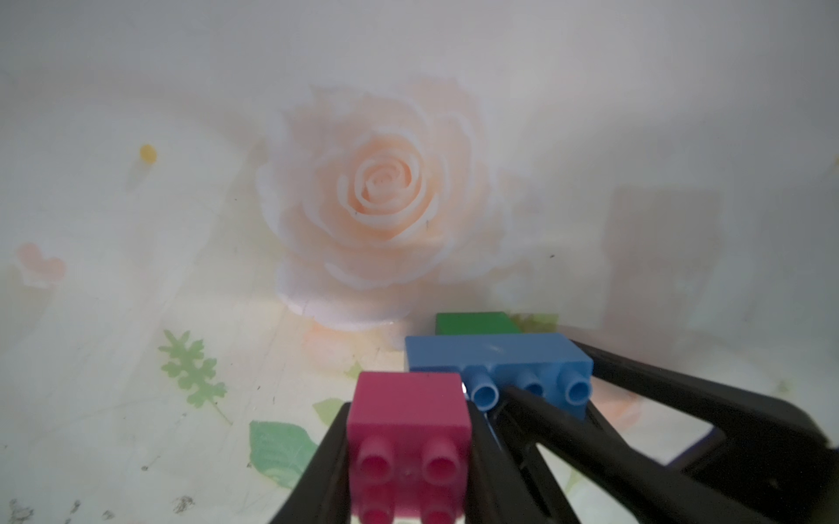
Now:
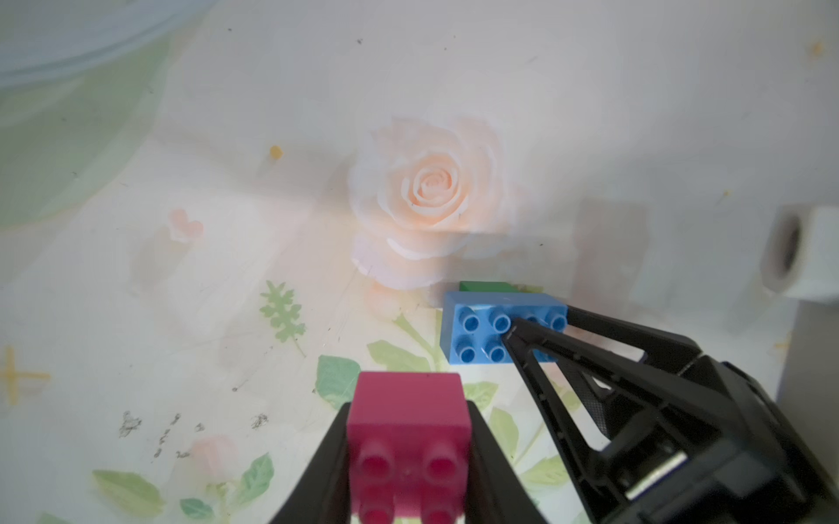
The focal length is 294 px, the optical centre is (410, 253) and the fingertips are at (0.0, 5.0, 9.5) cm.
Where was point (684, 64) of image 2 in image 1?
out of view
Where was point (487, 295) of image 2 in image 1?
[469, 342]
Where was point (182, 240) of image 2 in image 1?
[40, 285]
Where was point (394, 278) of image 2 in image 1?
[340, 316]
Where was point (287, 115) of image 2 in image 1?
[157, 98]
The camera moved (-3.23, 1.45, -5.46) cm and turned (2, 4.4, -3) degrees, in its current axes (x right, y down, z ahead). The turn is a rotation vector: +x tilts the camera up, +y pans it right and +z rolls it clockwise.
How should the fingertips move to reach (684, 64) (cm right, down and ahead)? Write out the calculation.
Match in image 1: out of view, so can't triangulate
Depth by eye ≈ 18.8 cm
Right of the camera ≈ 17.6 cm
Down from the camera ≈ -11.3 cm
From the fingertips = (right, down, depth) − fingertips = (17.6, -11.3, 18.8) − (0.0, 5.0, 9.5) = (17.6, -16.3, 9.3) cm
Between the fingers? no
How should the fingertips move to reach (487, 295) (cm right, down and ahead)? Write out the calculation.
Match in image 1: (469, 342)
Lens distortion: small
Corrected for the turn = (469, 342) rotated by (-2, -4.4, 3) degrees = (441, 355)
Shift in y = 355 − 295 = 60 px
Pixels from centre = 355 − 253 = 102 px
Depth = (focal length × move down − pixels from centre × move ahead) / shift = (294 × 1.45 − 102 × (-5.46)) / 60 = (426.3 − (-556.92)) / 60 = 983.22 / 60 = 16.4 cm
Right of the camera = (x − centre x) × depth / focal length = (487 − 410) × 16.4 / 294 = 4.3 cm
Down from the camera = (y − centre y) × depth / focal length = (295 − 253) × 16.4 / 294 = 2.3 cm
From the fingertips = (right, down, depth) − fingertips = (4.3, 2.3, 16.4) − (0.0, 5.0, 9.5) = (4.3, -2.7, 6.9) cm
Between the fingers? no
